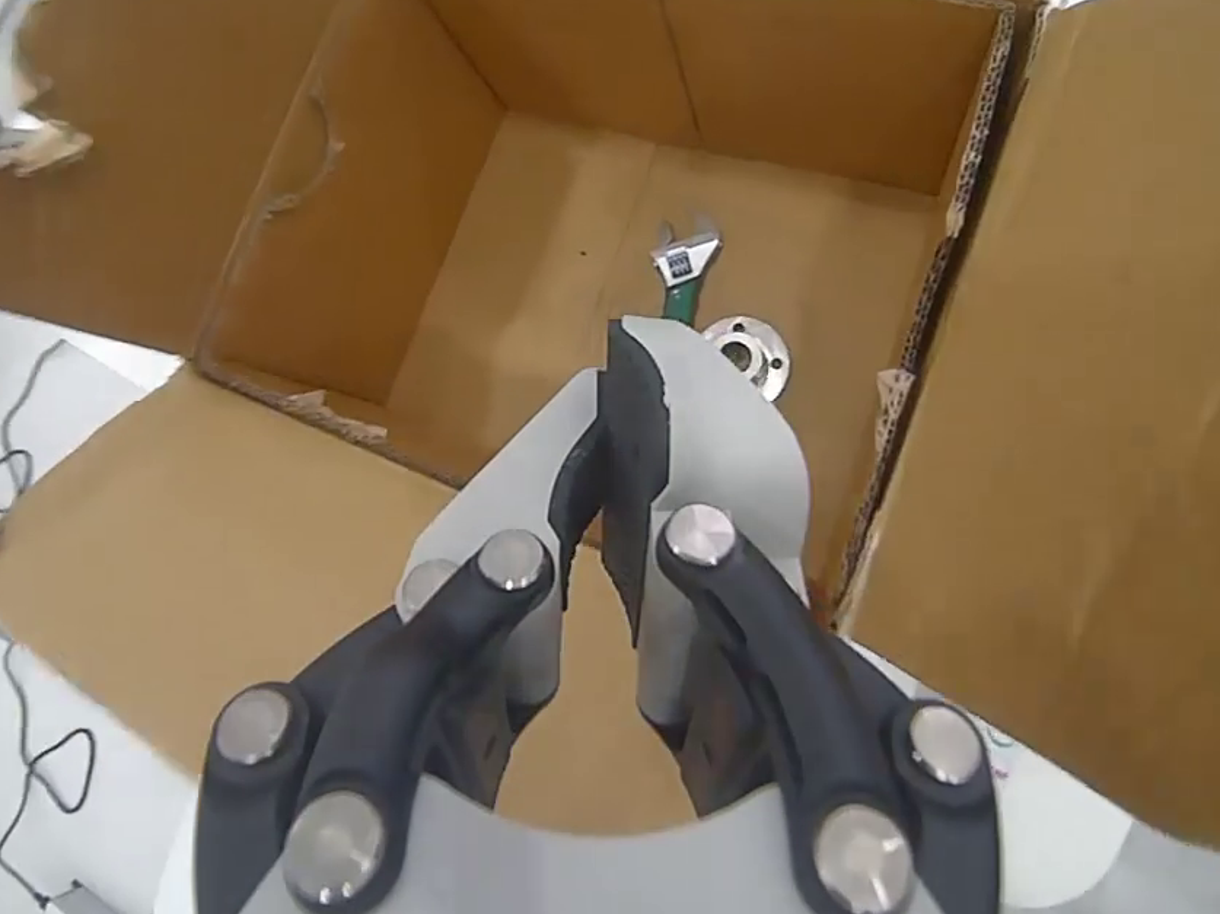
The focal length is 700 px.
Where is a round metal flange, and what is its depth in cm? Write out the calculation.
Position in the image: (761, 354)
Edges: (725, 317), (788, 380)
Size in the image = √((788 - 725)² + (380 - 317)²) = 89 px
True size ≈ 5.0 cm
Depth = focal length · true size / size in the image = 700 · 5.0 / 89 = 39.3 cm
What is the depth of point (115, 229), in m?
0.262
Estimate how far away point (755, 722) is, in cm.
7.6
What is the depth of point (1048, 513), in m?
0.164
